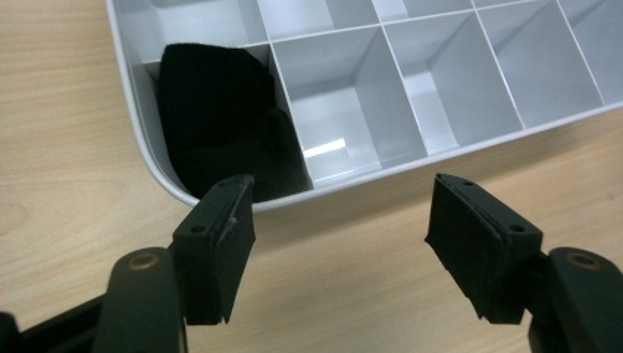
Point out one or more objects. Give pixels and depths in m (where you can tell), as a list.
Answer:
- black folded cloth (222, 111): 0.149 m
- grey divided tray (412, 81)

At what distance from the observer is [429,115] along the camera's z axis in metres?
0.23

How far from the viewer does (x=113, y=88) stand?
19.0 cm

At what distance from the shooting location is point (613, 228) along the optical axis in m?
0.24

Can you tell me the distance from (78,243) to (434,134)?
0.754 feet

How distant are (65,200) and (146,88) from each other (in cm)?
9.0

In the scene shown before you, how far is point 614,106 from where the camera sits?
6.27 inches

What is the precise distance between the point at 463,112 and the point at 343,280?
0.14m

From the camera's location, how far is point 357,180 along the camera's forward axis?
4.91 inches

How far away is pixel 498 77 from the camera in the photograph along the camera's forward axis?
0.18 m

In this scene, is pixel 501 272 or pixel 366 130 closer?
pixel 501 272

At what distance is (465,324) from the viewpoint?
0.21 meters

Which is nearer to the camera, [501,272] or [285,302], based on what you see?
[501,272]

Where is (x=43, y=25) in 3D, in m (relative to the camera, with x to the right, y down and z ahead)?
(-0.159, -0.090, 0.188)

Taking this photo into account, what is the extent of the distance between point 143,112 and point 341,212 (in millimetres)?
127

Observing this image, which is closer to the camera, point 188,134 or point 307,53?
point 188,134

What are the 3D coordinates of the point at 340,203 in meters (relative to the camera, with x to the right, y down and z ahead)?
(0.019, 0.018, 0.205)

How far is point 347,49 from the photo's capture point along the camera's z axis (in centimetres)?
18.3
